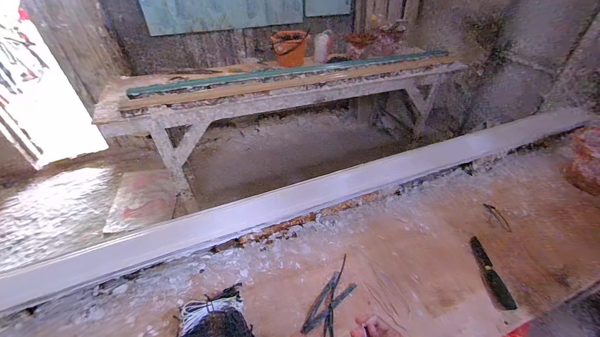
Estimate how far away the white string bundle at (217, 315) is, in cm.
60.0
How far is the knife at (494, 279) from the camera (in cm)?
71.4
